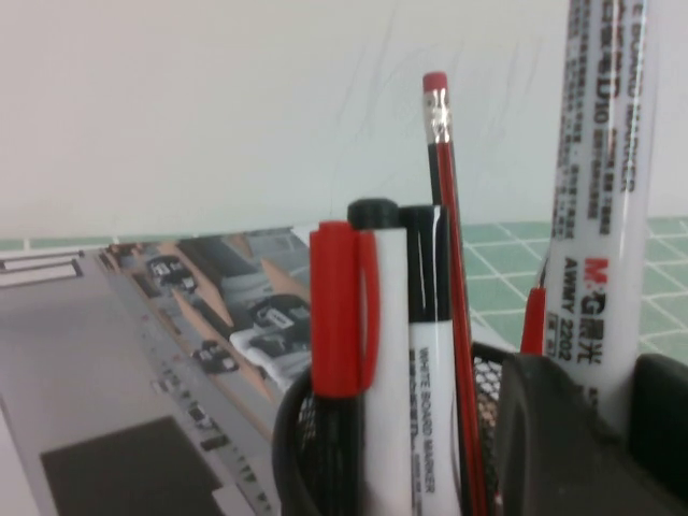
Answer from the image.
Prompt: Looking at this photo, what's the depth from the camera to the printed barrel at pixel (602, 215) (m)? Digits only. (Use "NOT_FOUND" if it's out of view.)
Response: 0.110

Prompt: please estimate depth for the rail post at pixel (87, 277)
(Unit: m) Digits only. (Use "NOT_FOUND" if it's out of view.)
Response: NOT_FOUND

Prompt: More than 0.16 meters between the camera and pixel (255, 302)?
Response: Yep.

